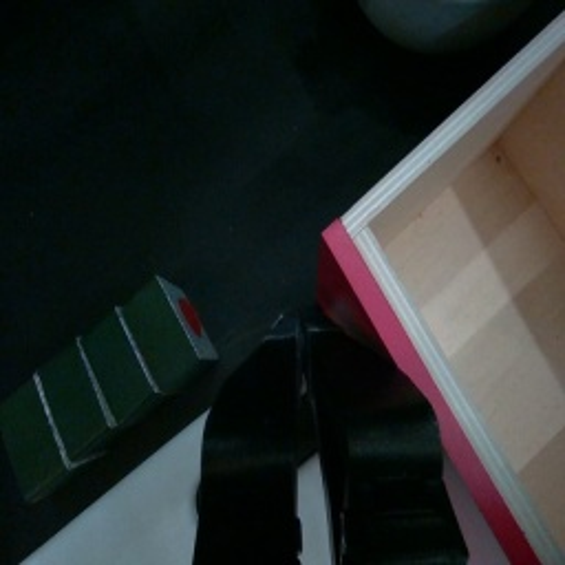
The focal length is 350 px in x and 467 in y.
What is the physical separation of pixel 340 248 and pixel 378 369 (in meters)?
0.03

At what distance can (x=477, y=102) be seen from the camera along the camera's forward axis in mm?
104

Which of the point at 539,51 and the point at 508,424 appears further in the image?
the point at 508,424

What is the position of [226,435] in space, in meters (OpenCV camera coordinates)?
(-0.012, 0.024, 0.072)

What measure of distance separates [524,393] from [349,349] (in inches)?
4.63

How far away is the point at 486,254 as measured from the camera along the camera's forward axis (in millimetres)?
173

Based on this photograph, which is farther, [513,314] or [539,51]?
[513,314]

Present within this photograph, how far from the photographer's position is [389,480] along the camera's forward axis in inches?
2.80

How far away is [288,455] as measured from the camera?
2.78 inches

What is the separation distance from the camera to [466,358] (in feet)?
0.55

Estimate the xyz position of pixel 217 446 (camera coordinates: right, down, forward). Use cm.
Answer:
(-1.3, 2.5, 7.2)

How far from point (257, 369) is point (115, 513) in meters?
0.14

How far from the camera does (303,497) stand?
17.8 centimetres

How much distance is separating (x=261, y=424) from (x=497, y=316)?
0.15 m

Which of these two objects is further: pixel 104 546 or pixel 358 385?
pixel 104 546

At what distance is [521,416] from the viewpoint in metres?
0.16

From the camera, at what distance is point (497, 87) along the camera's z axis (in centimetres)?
10.4
